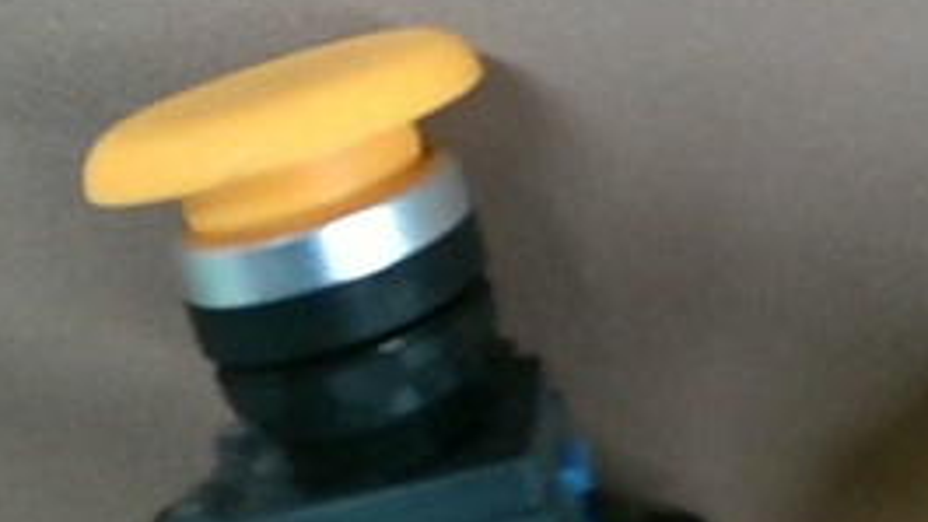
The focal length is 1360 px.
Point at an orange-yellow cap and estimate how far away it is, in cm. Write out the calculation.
Location: (281, 145)
Edges: (119, 205), (482, 76)
Size in the image = sqrt((482 - 119)**2 + (205 - 76)**2) = 385 px
Physical size ~ 3.6 cm
Depth = focal length * physical size / size in the image = 1360 * 3.6 / 385 = 12.7 cm
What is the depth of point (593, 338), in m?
0.152
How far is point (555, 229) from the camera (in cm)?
15.0
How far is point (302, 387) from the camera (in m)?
0.122
